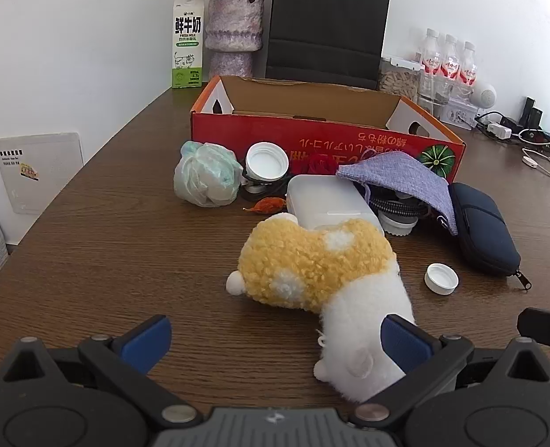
Does pixel (192, 396) lie farther from the camera than the red cardboard box at (323, 135)?
(A) Yes
(B) No
B
What distance separates pixel (534, 130) from the camera?
(A) 289.0 cm
(B) 560.5 cm
(C) 76.8 cm
(D) 149.0 cm
C
How far is pixel (282, 395) from me, looking through this camera?
(A) 17.2 cm
(B) 36.3 cm
(C) 76.6 cm
(D) 8.2 cm
A
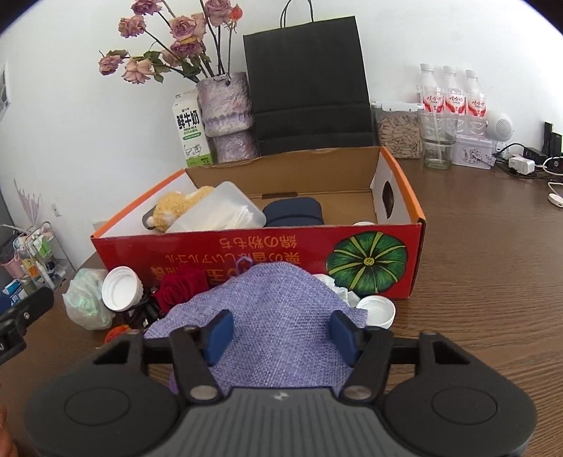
Does the purple woven cloth at (278, 309) lie farther from the camera than the white lid at (377, 311)?
(A) No
(B) Yes
A
What distance separates the yellow plush toy at (176, 207) from the camera?
(A) 31.4 cm
(B) 16.2 cm
A
How far is the dark blue pouch at (294, 211) from me, looking through this camera?
(A) 103.3 cm
(B) 54.5 cm
(C) 28.8 cm
(D) 195.6 cm
C
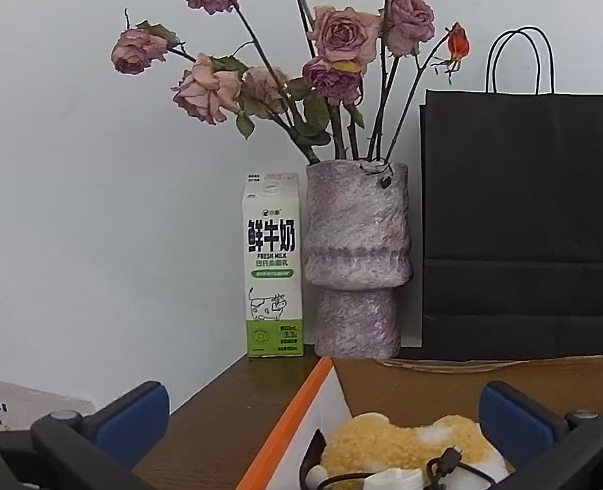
Does the yellow plush toy at (394, 442) lie farther from the camera than pixel (588, 163)?
(A) Yes
(B) No
B
What distance separates pixel (339, 470) from the camera?
(A) 24.1 cm
(B) 44.8 cm
A
How far is pixel (57, 188) from me, looking through this camera?
(A) 28.5 cm
(B) 48.0 cm
(C) 17.0 cm
(D) 80.7 cm
D
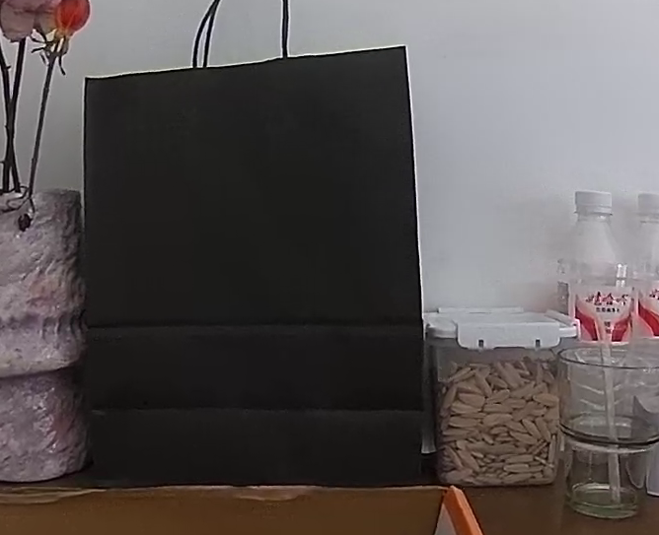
Does pixel (189, 474) lie farther from the camera than pixel (188, 31)?
(A) No
(B) Yes
A
What distance separates pixel (402, 497) from the camera?
(A) 33.8 cm
(B) 67.4 cm
A
How far is pixel (464, 7) from me, looking through this camera?
(A) 94.0 cm
(B) 63.0 cm
(C) 28.3 cm
(D) 42.2 cm
B
